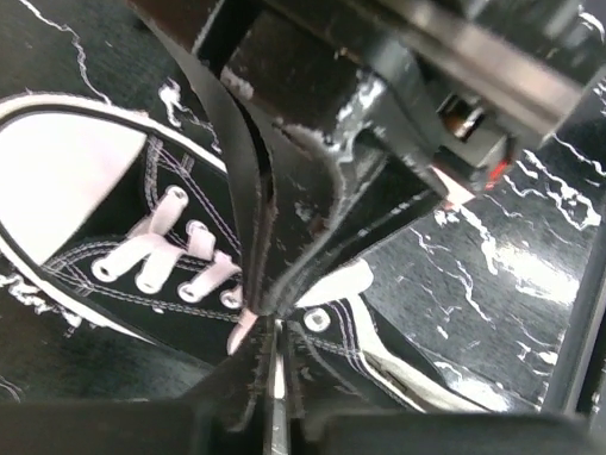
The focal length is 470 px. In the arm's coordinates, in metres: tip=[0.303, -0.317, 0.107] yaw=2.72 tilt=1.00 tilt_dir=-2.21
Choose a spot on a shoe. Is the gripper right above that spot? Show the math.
Shoe: pixel (107, 206)
Going straight down, the gripper lands at: (224, 326)
Gap right in the picture ≈ -0.056 m
Gap up in the picture ≈ 0.047 m
Picture right, in the arm's axes = (cos(yaw), sin(yaw)) = (cos(2.72), sin(2.72)) = (-0.912, 0.409)
Picture up, in the arm's axes = (-sin(yaw), cos(yaw)) = (-0.409, -0.912)
Move = gap right · picture right + gap up · picture up = -0.056 · (-0.912, 0.409) + 0.047 · (-0.409, -0.912) = (0.032, -0.066) m
New position = tip + move = (0.303, -0.317) + (0.032, -0.066) = (0.335, -0.383) m
Distance to move = √(0.032² + (-0.066)²) = 0.073 m
Lined up (within 0.02 m)? 0.073 ≥ 0.02, so no
